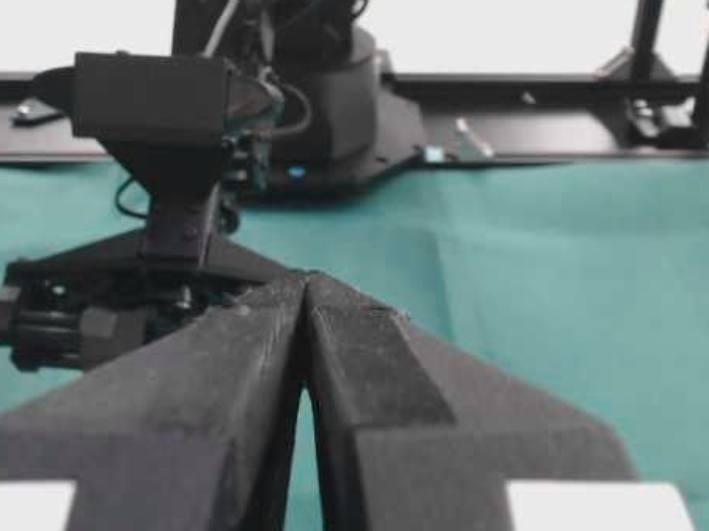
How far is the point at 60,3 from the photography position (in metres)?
2.565

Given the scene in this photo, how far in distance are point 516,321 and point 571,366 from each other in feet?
0.142

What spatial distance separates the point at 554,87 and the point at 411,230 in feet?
0.891

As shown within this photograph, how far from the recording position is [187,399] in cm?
6.7

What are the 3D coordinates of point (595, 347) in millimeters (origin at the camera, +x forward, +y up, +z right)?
(556, -45, 131)

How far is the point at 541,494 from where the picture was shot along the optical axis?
5.5 centimetres

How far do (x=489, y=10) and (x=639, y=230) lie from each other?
2278 mm

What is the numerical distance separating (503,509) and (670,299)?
1.876 ft

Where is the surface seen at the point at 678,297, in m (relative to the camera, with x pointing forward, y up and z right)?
(0.600, -0.019, 0.190)

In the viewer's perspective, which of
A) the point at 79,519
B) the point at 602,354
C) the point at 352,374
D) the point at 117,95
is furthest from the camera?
the point at 602,354

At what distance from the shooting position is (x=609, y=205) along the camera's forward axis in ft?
2.214

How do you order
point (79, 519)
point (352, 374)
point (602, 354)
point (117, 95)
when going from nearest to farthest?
point (79, 519), point (352, 374), point (117, 95), point (602, 354)

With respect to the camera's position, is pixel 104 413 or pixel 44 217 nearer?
pixel 104 413

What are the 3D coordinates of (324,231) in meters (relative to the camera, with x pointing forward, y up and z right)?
(0.637, 0.022, -0.019)

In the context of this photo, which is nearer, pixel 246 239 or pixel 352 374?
pixel 352 374

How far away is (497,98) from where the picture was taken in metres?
0.829

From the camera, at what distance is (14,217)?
62.2cm

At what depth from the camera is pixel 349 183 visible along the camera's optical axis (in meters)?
0.660

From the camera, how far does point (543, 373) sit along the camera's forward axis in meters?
0.534

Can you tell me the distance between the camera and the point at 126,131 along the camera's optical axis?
0.339 m

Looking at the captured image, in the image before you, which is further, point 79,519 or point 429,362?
point 429,362

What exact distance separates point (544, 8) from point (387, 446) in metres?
2.902
